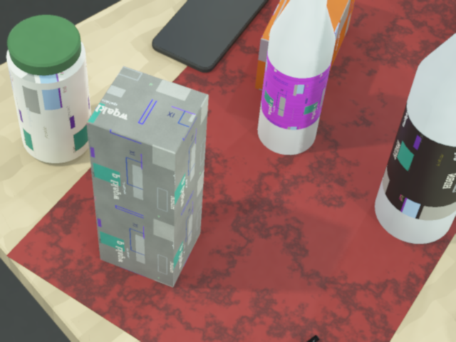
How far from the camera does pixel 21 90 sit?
0.843 metres

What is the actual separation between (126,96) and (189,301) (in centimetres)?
21.7

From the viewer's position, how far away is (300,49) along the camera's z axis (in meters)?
0.832

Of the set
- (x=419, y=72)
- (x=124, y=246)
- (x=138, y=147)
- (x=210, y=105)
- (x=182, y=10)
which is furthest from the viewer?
(x=182, y=10)

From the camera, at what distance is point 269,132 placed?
3.056ft

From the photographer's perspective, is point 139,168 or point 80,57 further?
point 80,57

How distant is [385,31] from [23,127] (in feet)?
1.398

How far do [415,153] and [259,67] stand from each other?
23.2 centimetres

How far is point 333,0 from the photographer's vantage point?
0.977 meters

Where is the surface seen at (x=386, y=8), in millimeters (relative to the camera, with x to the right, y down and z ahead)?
(183, -188, 1084)

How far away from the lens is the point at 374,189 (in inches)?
36.54

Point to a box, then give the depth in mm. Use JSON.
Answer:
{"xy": [148, 173], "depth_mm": 723}

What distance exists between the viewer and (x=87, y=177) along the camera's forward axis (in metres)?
0.917

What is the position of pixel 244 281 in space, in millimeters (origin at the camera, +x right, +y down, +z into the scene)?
(15, 101, 858)

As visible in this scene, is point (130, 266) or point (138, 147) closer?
point (138, 147)

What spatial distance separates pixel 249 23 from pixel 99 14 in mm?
169

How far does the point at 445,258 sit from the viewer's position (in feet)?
2.902

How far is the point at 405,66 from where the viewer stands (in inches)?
40.58
